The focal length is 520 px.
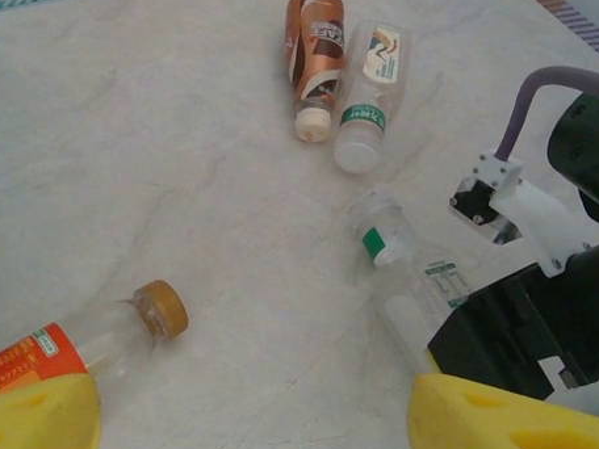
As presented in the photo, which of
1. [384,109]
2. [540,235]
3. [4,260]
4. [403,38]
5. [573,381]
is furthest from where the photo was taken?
[403,38]

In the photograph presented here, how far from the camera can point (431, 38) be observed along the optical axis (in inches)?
24.21

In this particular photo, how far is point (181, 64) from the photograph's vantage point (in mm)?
499

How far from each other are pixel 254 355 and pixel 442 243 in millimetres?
195

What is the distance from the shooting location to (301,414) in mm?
354

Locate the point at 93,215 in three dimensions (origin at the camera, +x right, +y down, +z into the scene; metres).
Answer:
(-0.161, -0.007, 0.391)

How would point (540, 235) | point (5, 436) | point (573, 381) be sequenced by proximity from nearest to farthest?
point (5, 436) → point (573, 381) → point (540, 235)

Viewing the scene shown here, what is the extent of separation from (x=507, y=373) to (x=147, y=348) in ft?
0.69

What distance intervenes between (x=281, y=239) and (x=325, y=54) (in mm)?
185

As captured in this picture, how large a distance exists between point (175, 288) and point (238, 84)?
225 millimetres

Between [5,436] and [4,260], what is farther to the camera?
[4,260]

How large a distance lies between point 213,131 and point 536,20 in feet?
1.58

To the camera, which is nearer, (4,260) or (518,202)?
(518,202)

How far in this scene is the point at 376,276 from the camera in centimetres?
42.4

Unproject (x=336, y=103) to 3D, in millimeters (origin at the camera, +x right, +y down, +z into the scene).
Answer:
(34, -112, 475)

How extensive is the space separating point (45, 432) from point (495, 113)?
57.5 cm

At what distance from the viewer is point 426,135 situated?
525 mm

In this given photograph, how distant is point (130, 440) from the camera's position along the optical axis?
1.045 ft

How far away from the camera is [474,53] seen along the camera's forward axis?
0.62 metres

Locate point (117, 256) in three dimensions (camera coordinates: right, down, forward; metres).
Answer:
(-0.137, 0.024, 0.379)

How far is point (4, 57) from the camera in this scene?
0.45 metres

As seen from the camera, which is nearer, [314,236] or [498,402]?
[498,402]

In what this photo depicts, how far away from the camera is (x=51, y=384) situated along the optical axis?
82 millimetres
